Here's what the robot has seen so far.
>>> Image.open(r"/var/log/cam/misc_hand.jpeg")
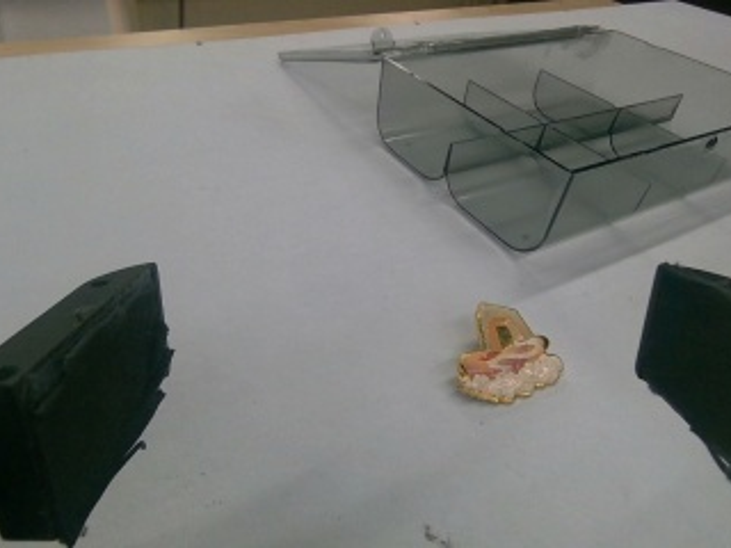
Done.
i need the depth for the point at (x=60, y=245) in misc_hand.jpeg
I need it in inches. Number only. 7.4
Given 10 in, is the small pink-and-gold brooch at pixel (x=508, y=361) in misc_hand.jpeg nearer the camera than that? yep
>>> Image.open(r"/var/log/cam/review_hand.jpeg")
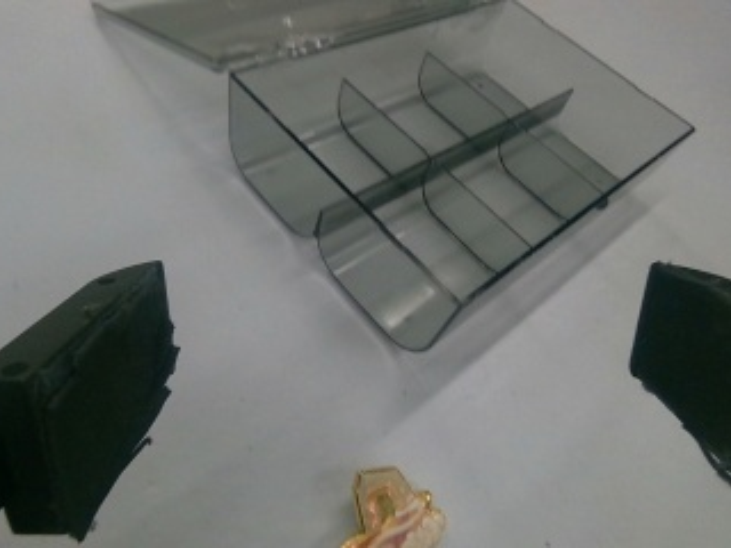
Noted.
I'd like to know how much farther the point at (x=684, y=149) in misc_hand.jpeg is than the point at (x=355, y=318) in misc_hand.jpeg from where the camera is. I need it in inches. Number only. 1.4
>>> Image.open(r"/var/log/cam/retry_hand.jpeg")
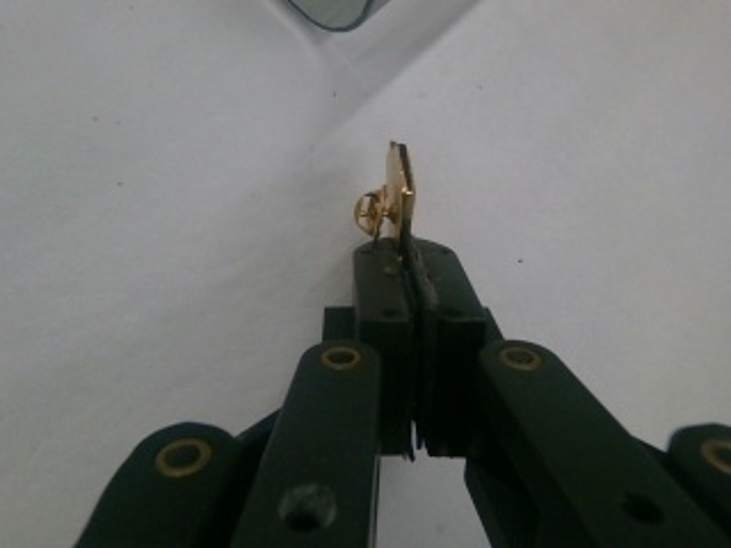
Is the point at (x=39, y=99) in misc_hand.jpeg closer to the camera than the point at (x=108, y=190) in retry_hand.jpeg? nope
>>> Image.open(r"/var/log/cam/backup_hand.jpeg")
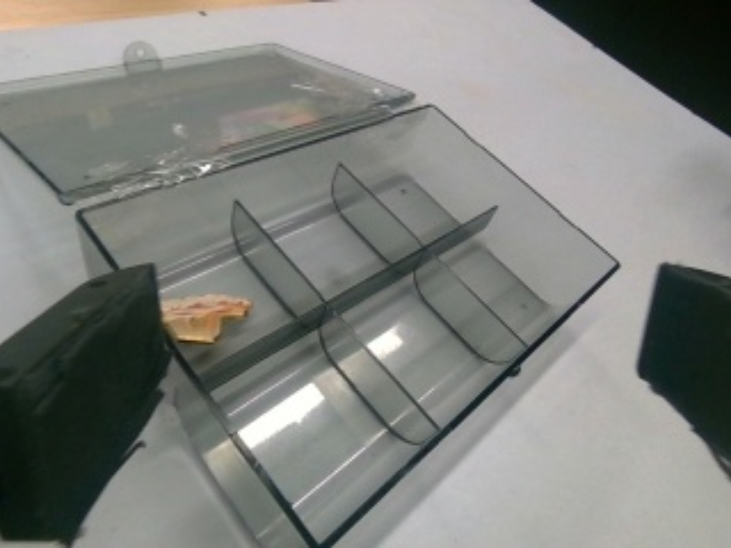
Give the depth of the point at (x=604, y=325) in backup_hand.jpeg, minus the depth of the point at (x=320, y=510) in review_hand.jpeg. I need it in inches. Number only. 4.7
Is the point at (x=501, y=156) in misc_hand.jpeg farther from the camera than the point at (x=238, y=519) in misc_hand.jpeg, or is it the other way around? point at (x=501, y=156) in misc_hand.jpeg
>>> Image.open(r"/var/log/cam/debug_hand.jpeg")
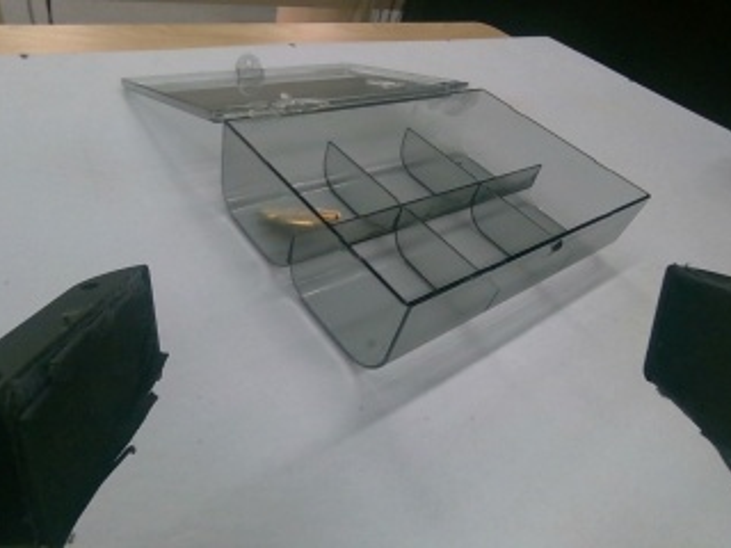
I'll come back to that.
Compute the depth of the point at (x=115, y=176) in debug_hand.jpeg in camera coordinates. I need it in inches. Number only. 9.4
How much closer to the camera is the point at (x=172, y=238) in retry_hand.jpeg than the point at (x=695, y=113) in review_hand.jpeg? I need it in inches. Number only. 9.6
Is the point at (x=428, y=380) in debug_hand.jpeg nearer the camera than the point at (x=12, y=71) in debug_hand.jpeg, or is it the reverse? point at (x=428, y=380) in debug_hand.jpeg
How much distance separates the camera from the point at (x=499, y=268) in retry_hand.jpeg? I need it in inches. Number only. 5.1
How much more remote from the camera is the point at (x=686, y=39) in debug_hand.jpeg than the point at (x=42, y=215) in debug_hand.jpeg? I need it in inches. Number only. 18.4
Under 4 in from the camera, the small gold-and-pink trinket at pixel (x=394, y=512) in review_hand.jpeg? nope
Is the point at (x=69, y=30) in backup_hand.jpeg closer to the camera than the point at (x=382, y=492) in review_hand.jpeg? nope
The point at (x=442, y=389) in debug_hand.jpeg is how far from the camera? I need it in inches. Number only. 7.7
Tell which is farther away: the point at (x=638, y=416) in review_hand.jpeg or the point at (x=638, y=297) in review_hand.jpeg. point at (x=638, y=297) in review_hand.jpeg
